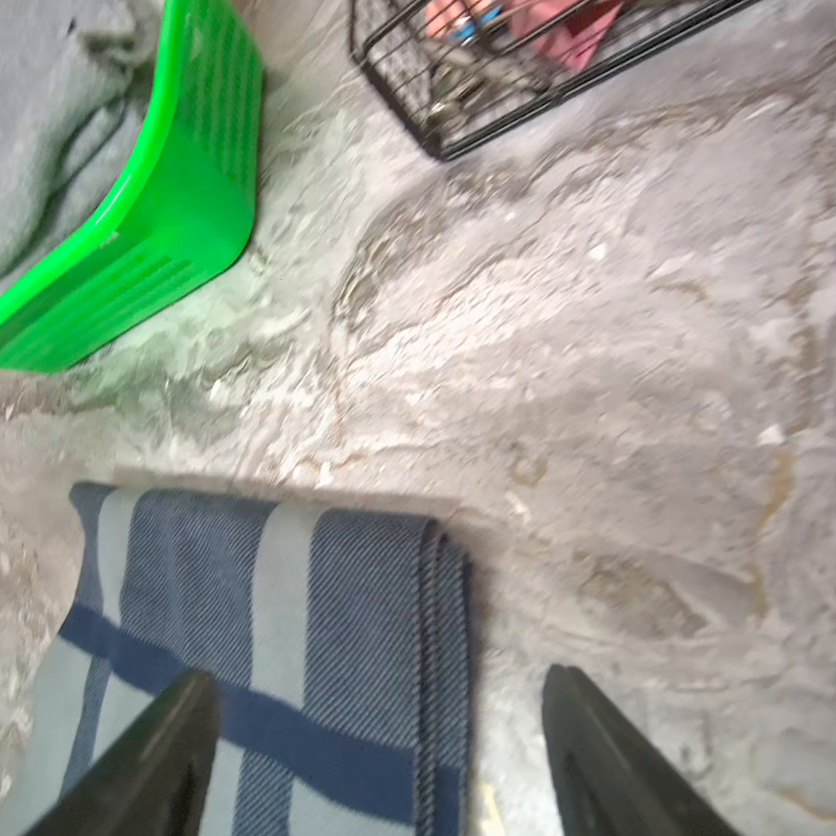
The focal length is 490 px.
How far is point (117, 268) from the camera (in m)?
0.33
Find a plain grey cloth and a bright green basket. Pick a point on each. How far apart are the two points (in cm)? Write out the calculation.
Plain grey cloth: pixel (63, 75), depth ≈ 26.5 cm
Bright green basket: pixel (165, 230), depth ≈ 30.1 cm
Difference in the image plane ≈ 7.7 cm
Depth difference = 30.1 − 26.5 = 3.6 cm
Distance = √(difference in the image plane² + depth difference²) = √(7.7² + 3.6²) = 8.5 cm
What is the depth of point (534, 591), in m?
0.18
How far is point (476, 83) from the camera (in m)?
0.23
